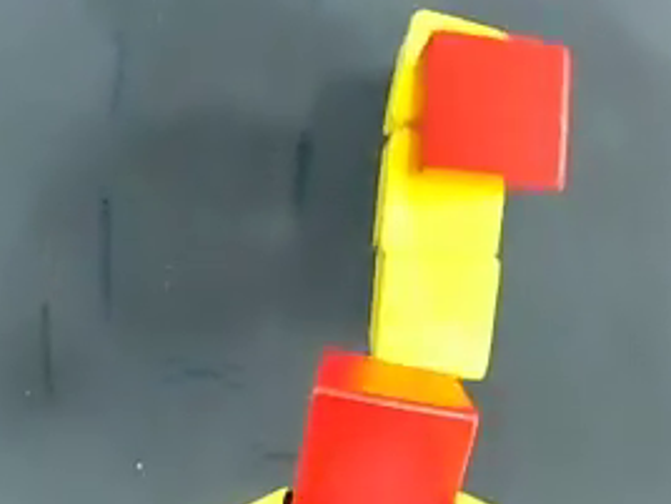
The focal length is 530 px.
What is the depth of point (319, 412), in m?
0.092
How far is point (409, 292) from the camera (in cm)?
13.4
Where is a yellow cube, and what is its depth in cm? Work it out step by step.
Location: (434, 304)
Opposite edges: (374, 307), (494, 319)
Size in the image = sqrt((494 - 374)^2 + (319 - 307)^2) = 121 px
Physical size ≈ 3.2 cm
Depth = focal length * physical size / size in the image = 530 * 3.2 / 121 = 14.0 cm
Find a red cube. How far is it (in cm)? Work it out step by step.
Location: (389, 430)
Opposite edges: (303, 433), (464, 469)
Size in the image = sqrt((464 - 303)^2 + (469 - 433)^2) = 165 px
Physical size ≈ 3.1 cm
Depth = focal length * physical size / size in the image = 530 * 3.1 / 165 = 10.0 cm
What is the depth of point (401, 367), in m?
0.114
